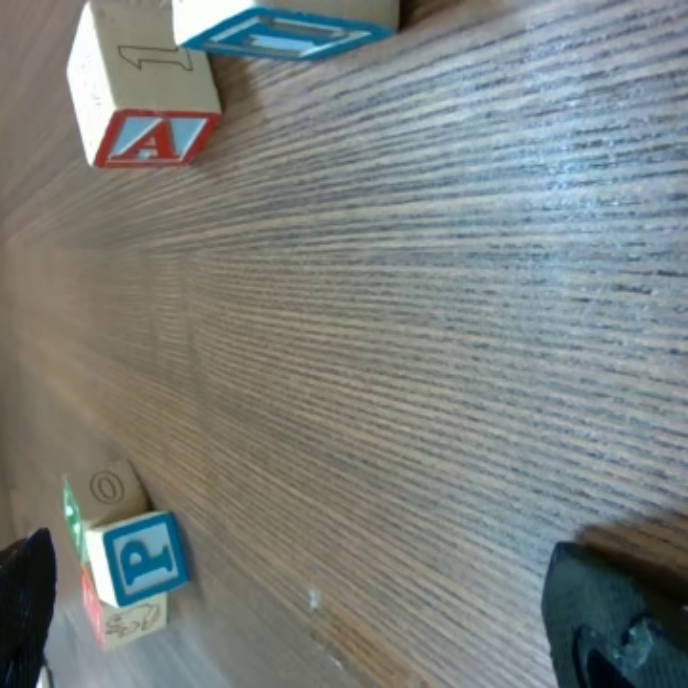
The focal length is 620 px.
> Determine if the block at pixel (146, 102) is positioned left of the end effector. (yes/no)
yes
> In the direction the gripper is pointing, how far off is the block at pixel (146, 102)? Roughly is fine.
9 cm
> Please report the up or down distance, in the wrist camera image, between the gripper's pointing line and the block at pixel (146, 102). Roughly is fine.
up by 6 cm
